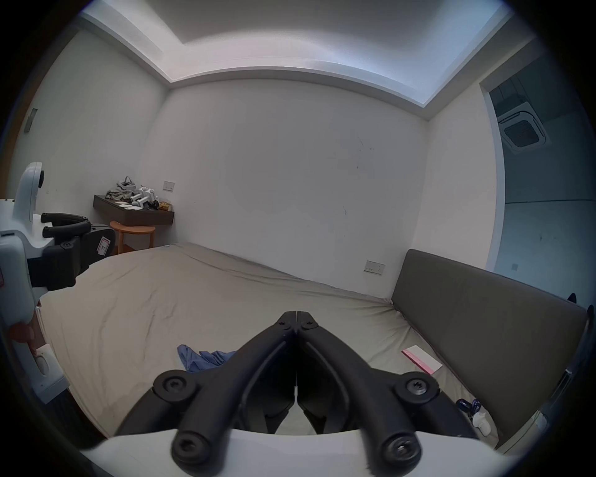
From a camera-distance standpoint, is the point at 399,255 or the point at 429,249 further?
the point at 399,255

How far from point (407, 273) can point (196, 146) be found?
2.284 m

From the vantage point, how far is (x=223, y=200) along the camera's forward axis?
1.471 meters

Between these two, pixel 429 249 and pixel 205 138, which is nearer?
pixel 429 249

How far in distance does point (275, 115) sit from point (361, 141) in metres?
0.812

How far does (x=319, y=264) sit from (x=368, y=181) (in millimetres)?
815

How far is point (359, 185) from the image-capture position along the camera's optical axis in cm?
136.4

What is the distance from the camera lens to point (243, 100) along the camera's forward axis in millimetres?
1366

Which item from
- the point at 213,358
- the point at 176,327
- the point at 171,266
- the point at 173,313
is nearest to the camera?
the point at 213,358

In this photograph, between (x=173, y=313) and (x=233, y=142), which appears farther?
(x=233, y=142)

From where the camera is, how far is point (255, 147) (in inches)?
55.30

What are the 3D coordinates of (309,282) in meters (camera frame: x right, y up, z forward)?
(0.094, -0.356, 1.405)

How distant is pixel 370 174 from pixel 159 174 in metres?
2.200

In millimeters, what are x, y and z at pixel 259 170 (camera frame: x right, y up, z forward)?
(-337, 592, 1421)

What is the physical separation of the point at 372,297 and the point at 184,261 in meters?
1.522

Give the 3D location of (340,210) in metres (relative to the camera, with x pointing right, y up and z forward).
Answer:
(0.349, 0.231, 1.395)

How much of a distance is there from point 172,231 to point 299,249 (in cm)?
135.4

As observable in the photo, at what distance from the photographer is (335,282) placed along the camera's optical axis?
1447mm

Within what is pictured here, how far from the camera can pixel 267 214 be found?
4.750 feet

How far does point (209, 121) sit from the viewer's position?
1412 mm

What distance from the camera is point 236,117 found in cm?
139.0

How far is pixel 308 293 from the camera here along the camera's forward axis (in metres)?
1.180

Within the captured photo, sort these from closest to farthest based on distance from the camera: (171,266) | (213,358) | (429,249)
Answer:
1. (213,358)
2. (171,266)
3. (429,249)
